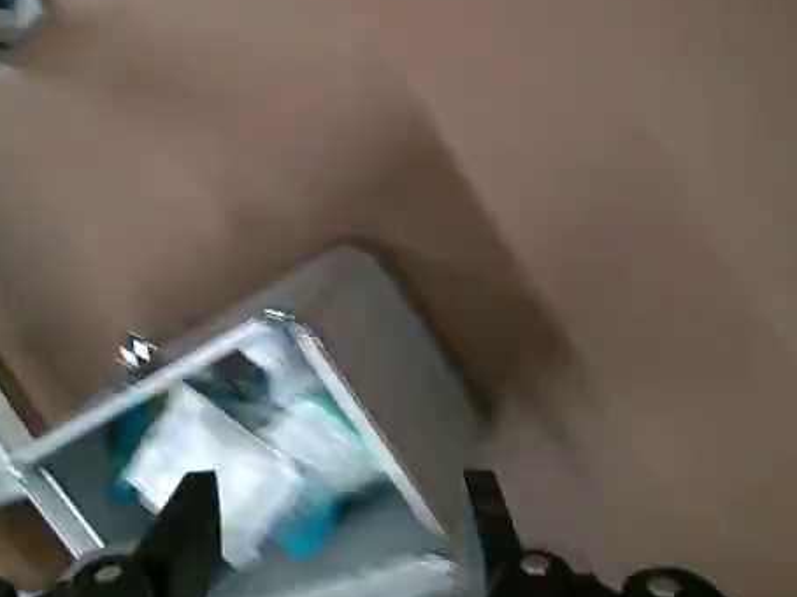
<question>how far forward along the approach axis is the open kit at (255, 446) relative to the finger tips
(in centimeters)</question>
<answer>25.9</answer>
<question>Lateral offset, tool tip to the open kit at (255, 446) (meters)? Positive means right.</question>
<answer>-0.071</answer>
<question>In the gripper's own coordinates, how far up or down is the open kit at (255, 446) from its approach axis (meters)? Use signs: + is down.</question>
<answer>0.096</answer>
